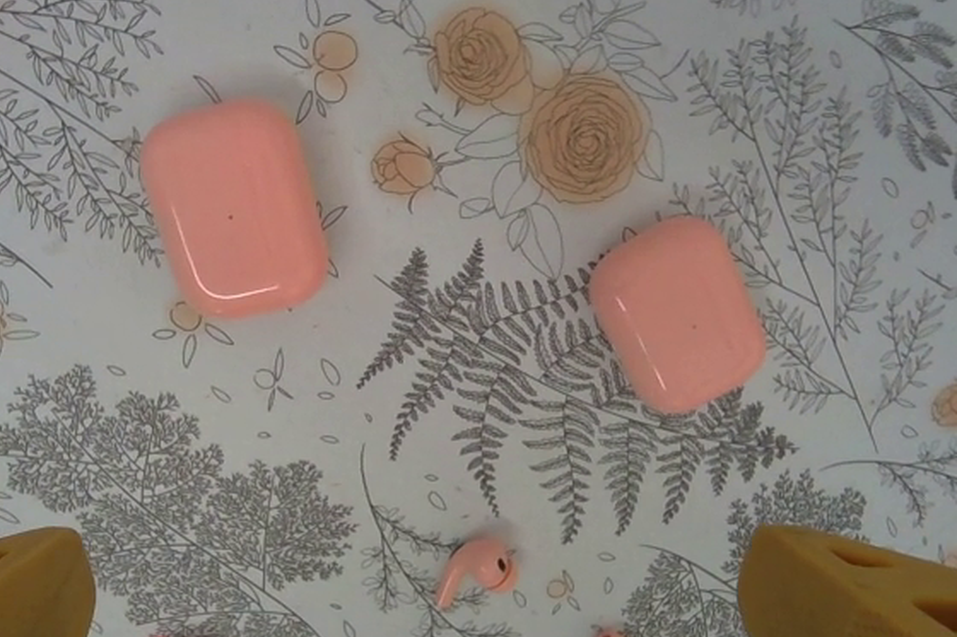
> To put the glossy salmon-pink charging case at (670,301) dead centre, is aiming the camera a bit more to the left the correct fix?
no
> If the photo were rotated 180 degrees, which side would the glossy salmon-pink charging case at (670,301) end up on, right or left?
left
